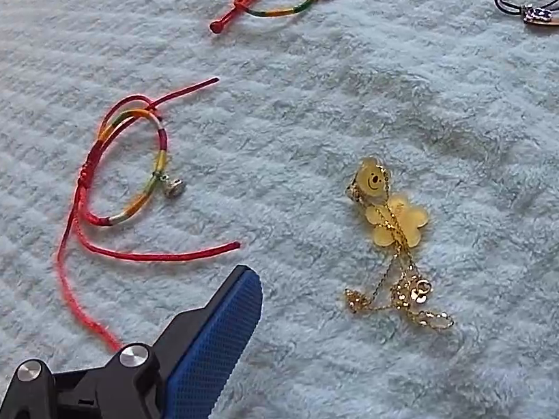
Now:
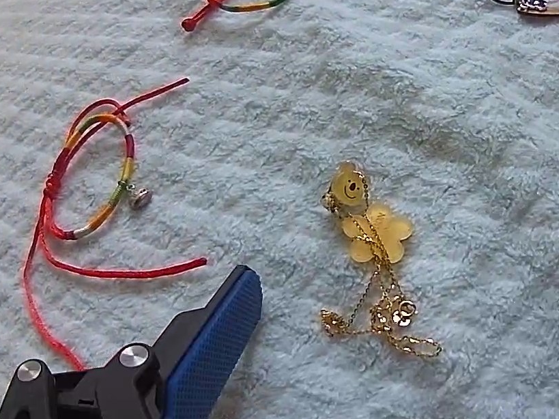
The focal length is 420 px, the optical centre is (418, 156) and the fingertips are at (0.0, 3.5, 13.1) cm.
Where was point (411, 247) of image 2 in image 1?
[426, 233]
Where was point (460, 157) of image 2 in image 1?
[470, 154]
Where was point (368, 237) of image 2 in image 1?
[389, 223]
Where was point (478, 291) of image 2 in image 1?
[486, 272]
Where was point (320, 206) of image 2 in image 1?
[344, 196]
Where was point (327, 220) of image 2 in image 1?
[351, 209]
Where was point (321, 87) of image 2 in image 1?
[344, 89]
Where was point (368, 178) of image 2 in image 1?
[389, 172]
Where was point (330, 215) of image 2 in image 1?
[354, 205]
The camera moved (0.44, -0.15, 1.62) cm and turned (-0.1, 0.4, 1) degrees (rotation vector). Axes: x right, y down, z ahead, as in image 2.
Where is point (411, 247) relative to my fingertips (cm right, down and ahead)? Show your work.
In image 1: (426, 233)
Lens distortion: small
Corrected for the turn = (426, 233) rotated by (0.1, -0.4, -1) degrees = (424, 232)
Disparity in y = 232 - 247 = -15 px
Pixels from centre = 232 - 156 = 76 px
Depth = (focal length × move down - pixels from centre × move ahead) / disparity = (420 × (-0.15) - 76 × 1.62) / (-15) = (-63 - 123.12) / (-15) = -186.12 / (-15) = 12.4 cm
Right of the camera = (x - centre x) × depth / focal length = (411 - 418) × 12.4 / 420 = -0.2 cm
Down from the camera = (y - centre y) × depth / focal length = (247 - 156) × 12.4 / 420 = 2.7 cm
From the fingertips = (right, down, depth) - fingertips = (-0.2, 2.7, 12.4) - (0.0, 3.5, 13.1) = (-0.2, -0.8, -0.7) cm
Would the fingertips close on that exact spot? yes
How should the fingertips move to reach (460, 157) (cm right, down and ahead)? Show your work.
In image 1: (470, 154)
Lens distortion: small
Corrected for the turn = (470, 154) rotated by (0.1, -0.4, -1) degrees = (467, 152)
Disparity in x = 467 - 460 = 7 px, too small to triangulate
Depth ≈ 14.3 cm
Right of the camera = (x - centre x) × depth / focal length = (460 - 418) × 14.3 / 420 = 1.4 cm
Down from the camera = (y - centre y) × depth / focal length = (157 - 156) × 14.3 / 420 = 0.0 cm
From the fingertips = (right, down, depth) - fingertips = (1.4, 0.0, 14.3) - (0.0, 3.5, 13.1) = (1.4, -3.5, 1.2) cm
Would the fingertips close on that exact spot? no
